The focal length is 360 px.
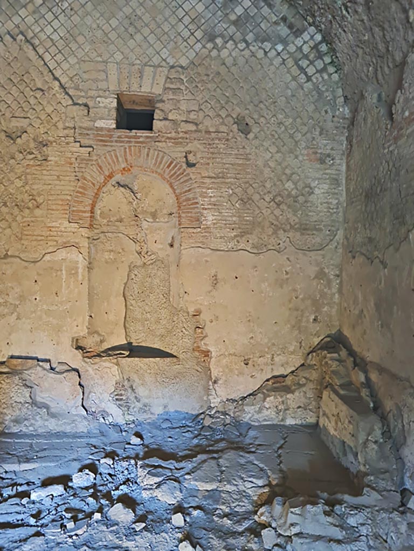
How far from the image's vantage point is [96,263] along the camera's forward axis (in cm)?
383

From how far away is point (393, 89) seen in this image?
2.91 m

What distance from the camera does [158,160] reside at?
3730mm

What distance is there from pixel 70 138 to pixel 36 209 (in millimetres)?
802

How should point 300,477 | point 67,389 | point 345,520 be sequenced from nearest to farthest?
1. point 345,520
2. point 300,477
3. point 67,389

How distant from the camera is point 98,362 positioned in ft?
12.1

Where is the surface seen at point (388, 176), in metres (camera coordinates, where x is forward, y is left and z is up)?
(2.97, -1.49, 0.81)

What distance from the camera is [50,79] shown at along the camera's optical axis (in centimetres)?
361

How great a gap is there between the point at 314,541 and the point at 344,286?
2301mm

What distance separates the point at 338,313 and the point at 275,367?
89 cm

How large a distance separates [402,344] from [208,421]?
203 centimetres

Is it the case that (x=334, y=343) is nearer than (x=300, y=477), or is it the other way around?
(x=300, y=477)

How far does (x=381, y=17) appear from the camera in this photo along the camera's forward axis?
9.18 ft

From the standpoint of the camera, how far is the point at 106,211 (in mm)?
3828

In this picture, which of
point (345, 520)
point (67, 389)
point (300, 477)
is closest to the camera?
point (345, 520)

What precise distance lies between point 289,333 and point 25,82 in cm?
372

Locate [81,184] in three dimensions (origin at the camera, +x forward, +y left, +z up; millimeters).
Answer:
(3674, 1276, 925)

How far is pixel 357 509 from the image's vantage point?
241 centimetres

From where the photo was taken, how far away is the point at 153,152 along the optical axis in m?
3.72

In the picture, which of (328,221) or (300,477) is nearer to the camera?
(300,477)

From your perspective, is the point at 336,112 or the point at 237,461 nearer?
the point at 237,461

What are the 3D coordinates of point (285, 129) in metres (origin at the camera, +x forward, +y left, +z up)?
(3.79, -0.83, 1.53)

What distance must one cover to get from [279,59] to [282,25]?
13.6 inches
